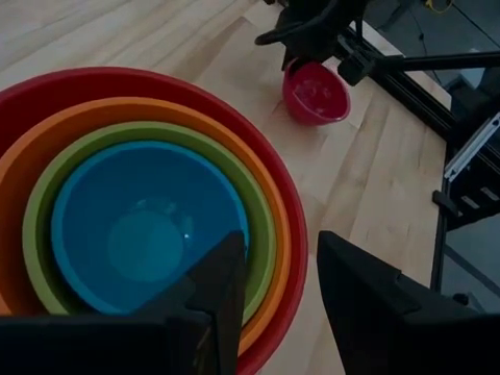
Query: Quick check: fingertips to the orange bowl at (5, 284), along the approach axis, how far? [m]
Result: ~0.073 metres
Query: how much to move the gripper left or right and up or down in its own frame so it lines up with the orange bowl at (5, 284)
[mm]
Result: 162 millimetres to the left / 67 millimetres down
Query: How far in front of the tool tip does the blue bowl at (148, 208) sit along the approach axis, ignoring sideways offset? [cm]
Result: ~20.1 centimetres
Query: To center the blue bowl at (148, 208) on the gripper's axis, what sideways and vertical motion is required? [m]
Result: 0.115 metres to the left / 0.071 metres down
